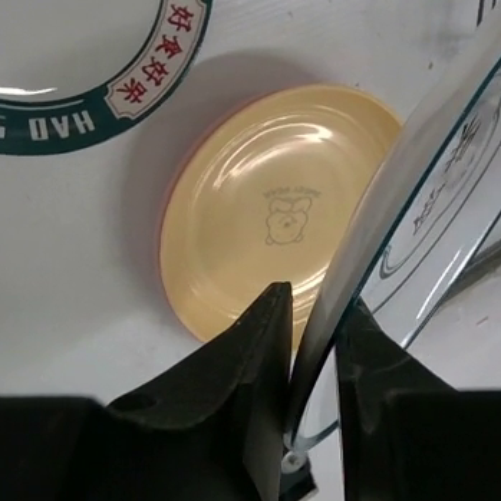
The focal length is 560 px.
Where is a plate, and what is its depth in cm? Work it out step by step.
Position in the image: (264, 198)
Edges: (199, 340), (321, 84)
Apparent size = √((321 - 199)² + (340 - 84)²) = 284 px
Actual size ≈ 18.3 cm
Distance = focal length · actual size / apparent size = 560 · 18.3 / 284 = 36.1 cm
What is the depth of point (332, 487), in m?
0.575
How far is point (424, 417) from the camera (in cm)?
3.3
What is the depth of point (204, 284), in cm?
36.9
